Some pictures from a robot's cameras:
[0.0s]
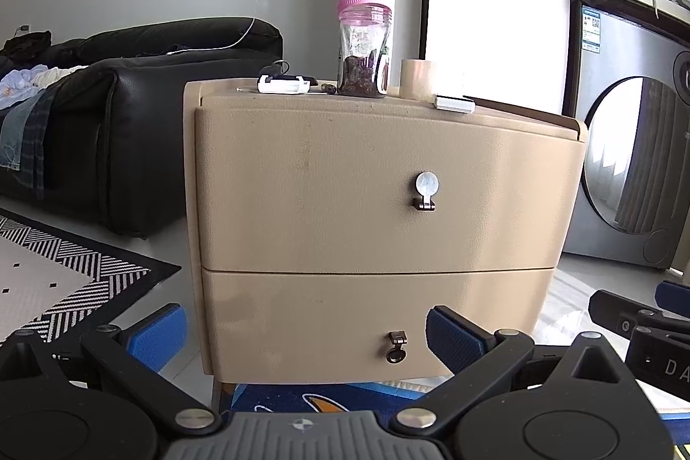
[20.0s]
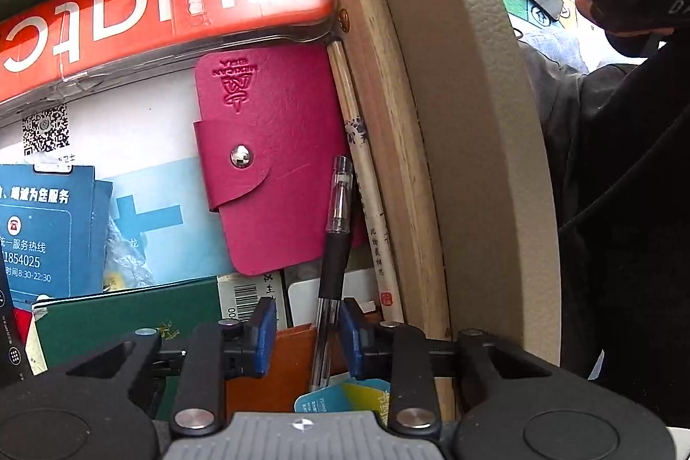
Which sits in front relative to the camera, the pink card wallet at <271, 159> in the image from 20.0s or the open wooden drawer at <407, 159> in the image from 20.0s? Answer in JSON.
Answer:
{"result": "open wooden drawer"}
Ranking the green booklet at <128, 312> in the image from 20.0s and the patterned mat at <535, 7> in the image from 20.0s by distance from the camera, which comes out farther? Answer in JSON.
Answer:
{"result": "patterned mat"}
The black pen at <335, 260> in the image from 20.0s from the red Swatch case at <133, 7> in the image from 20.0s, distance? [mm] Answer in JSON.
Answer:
{"result_mm": 151}
